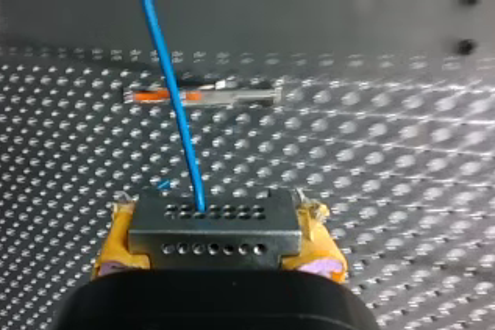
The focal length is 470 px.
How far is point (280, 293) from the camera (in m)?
0.082
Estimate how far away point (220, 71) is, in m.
0.370
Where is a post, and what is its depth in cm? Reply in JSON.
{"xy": [242, 96], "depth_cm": 36.6}
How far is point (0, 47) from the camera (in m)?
0.459
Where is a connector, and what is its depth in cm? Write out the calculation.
Pixel: (214, 227)
Edge pixels: (130, 229), (300, 229)
Span in pixels = 300 - 130 = 170 px
Real span ≈ 4.4 cm
Depth = focal length × real span / span in pixels = 470 × 4.4 / 170 = 12.2 cm
